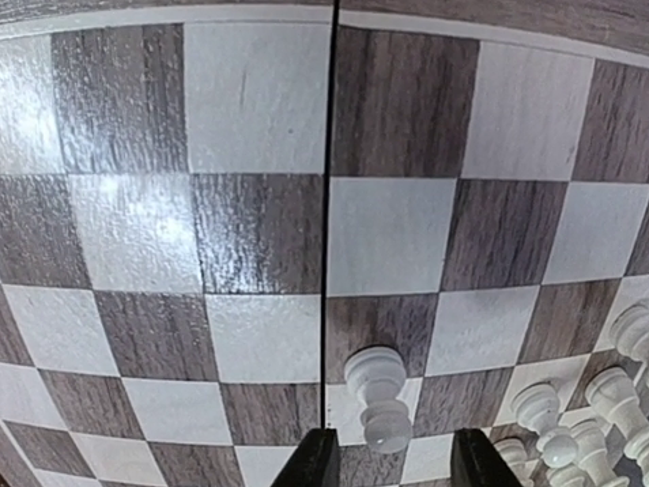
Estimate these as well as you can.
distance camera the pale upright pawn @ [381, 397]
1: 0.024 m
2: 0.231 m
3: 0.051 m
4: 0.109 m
4
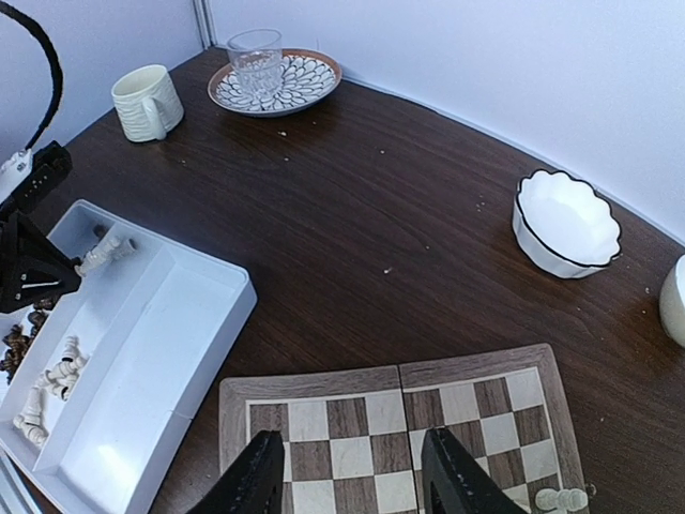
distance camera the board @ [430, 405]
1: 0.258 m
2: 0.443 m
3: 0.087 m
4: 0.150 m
1
